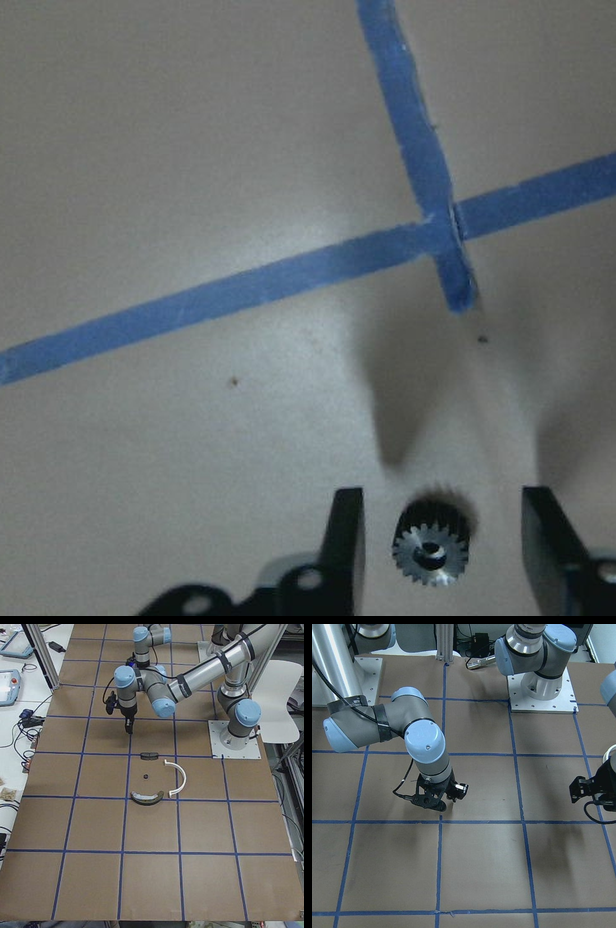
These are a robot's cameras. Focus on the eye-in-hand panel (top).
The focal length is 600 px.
Query: So if I just push forward from here, do I pass within 0.9 in of the small dark toothed metal gear at pixel [430, 546]?
Result: Yep
Query: Tell me how far into the scene the small dark toothed metal gear at pixel [430, 546] sits, measured from the camera. Roughly is fine.
Result: 7 in
